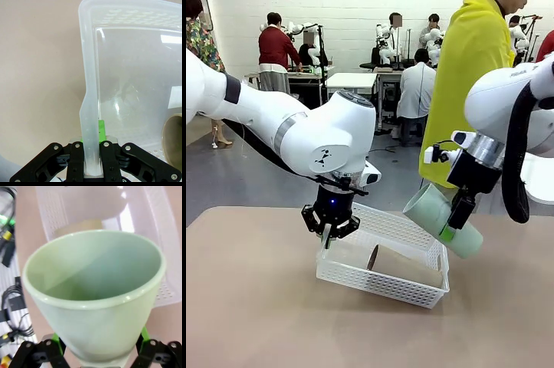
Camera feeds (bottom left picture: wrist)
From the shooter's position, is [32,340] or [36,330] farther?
[32,340]

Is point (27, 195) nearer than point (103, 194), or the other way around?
point (103, 194)

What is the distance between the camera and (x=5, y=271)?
584 mm

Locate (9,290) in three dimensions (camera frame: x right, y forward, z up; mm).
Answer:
(-365, 545, -55)

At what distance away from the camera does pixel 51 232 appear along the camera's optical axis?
0.237m

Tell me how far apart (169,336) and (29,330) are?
1.783 feet

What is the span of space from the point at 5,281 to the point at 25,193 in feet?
1.357

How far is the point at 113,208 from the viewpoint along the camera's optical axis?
0.307 m

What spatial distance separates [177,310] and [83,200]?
362 millimetres

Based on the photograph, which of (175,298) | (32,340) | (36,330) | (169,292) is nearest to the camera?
(175,298)

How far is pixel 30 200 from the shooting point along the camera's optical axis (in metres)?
0.380

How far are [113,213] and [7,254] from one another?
519 millimetres

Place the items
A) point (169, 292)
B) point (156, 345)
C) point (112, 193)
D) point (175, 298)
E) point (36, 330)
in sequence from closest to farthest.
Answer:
1. point (156, 345)
2. point (175, 298)
3. point (169, 292)
4. point (112, 193)
5. point (36, 330)

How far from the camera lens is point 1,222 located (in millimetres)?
548

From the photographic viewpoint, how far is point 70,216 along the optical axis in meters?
0.338

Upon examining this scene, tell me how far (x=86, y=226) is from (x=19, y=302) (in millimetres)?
495

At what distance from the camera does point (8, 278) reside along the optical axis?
0.577 m

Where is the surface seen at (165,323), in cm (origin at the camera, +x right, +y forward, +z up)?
(17.0, 27.3, -10.7)

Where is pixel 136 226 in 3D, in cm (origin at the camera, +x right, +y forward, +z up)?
(10.3, 29.3, 11.7)

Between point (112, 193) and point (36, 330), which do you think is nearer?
point (112, 193)

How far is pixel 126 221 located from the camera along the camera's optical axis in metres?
0.299

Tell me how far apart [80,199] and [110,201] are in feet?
0.265

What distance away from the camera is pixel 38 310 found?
36.2cm
